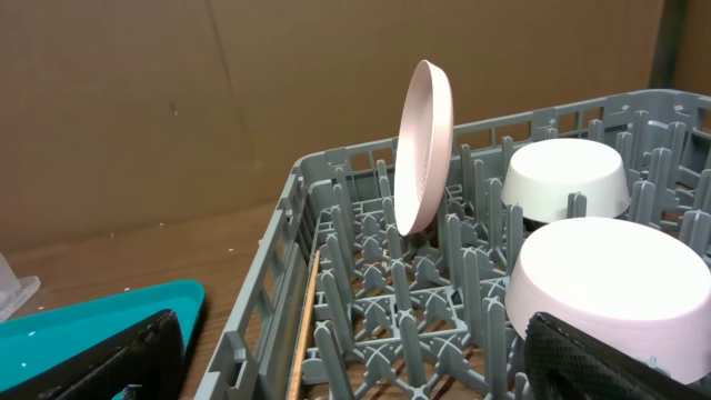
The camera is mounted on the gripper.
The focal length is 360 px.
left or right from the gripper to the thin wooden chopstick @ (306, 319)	left
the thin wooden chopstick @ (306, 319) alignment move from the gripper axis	left: 44 mm, down: 168 mm
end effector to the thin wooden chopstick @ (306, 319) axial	184 mm
